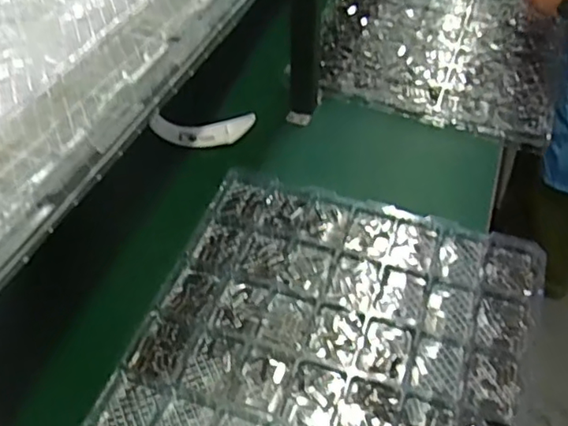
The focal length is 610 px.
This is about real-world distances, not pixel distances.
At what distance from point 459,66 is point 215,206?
58.4 centimetres

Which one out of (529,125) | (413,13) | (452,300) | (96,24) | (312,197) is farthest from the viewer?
(413,13)

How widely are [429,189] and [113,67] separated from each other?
29.75 inches

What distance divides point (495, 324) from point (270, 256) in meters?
0.336

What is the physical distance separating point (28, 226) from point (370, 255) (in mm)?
625

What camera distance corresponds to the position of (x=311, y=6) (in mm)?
970

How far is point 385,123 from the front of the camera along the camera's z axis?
112.7 cm

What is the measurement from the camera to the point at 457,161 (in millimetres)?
1088

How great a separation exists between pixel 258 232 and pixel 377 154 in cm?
29.7

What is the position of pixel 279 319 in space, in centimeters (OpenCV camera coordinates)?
(-0.6, 14.9, 83.4)

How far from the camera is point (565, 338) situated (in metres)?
1.569

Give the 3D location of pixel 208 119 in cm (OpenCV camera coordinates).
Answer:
(-13.6, -16.9, 111.4)

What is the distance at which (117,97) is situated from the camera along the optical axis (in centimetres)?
41.3

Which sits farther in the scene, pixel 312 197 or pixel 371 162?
pixel 371 162

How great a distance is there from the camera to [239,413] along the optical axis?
2.448ft

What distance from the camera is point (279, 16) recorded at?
1069 millimetres

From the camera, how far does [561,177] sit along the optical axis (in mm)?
1362

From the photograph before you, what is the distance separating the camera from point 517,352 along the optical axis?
80.3cm

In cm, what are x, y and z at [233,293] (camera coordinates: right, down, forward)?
(-7.2, 11.5, 86.2)

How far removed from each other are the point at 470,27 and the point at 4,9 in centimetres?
107.8

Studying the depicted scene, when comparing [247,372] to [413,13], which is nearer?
[247,372]

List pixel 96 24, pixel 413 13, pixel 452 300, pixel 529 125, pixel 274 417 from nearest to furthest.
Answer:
1. pixel 96 24
2. pixel 274 417
3. pixel 452 300
4. pixel 529 125
5. pixel 413 13

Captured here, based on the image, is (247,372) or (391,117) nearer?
(247,372)
